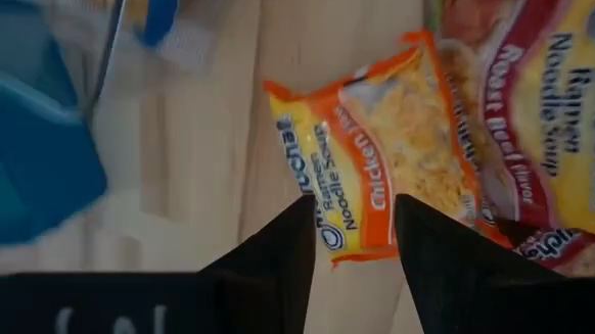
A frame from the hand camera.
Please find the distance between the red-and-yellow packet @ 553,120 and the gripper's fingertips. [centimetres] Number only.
10.5

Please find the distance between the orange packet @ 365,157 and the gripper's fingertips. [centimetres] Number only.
6.7

